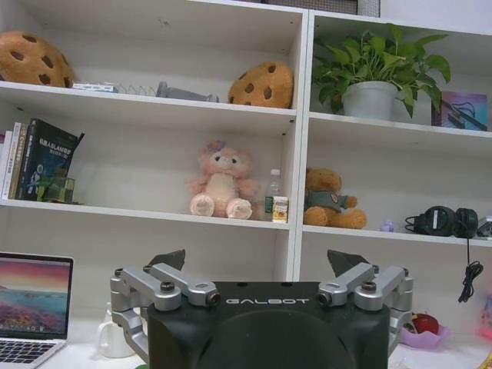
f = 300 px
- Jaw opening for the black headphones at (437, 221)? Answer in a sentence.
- It measures about 0.092 m.
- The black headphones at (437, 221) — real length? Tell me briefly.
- Approximately 0.249 m.
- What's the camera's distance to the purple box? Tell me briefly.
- Roughly 1.028 m.
